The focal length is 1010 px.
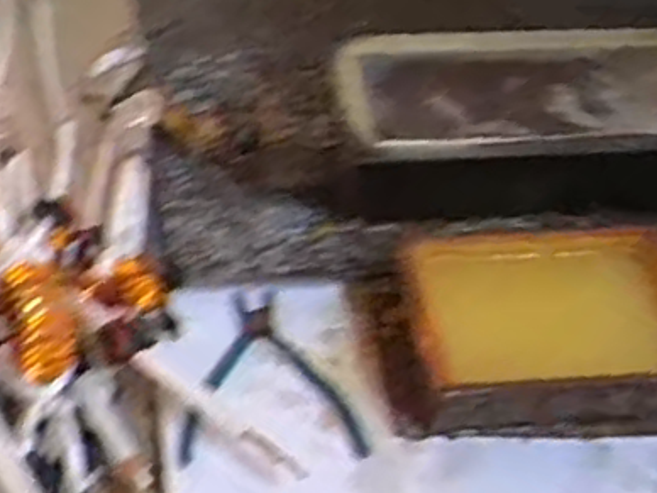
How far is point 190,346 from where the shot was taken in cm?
70.2

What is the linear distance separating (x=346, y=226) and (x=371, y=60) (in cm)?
14.6

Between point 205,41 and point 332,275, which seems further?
point 205,41

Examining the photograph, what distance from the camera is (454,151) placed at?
0.78 metres

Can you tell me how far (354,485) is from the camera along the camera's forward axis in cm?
67.7

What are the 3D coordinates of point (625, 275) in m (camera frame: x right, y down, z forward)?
(0.214, 0.021, 0.746)

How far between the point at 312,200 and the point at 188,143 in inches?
4.37

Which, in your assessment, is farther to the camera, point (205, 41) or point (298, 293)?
point (205, 41)

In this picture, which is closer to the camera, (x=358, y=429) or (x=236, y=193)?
(x=358, y=429)

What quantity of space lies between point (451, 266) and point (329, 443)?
16.6 cm

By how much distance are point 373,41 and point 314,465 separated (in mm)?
373

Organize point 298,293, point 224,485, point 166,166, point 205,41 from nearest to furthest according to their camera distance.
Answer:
1. point 224,485
2. point 298,293
3. point 166,166
4. point 205,41

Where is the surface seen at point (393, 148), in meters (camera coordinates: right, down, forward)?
(0.050, -0.076, 0.784)

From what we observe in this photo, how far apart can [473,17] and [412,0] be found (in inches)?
3.18

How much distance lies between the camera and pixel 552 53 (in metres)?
0.88

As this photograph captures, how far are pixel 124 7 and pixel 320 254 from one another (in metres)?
0.28

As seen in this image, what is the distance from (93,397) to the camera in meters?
0.66

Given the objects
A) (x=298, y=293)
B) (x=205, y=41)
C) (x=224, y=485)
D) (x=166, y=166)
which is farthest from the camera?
(x=205, y=41)

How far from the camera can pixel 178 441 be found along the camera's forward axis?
0.67 metres

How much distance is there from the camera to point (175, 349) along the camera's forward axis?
0.69 metres

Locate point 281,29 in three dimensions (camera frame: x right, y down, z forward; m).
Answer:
(-0.047, -0.217, 1.012)

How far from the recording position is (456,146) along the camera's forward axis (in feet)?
2.55

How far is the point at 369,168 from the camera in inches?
31.05
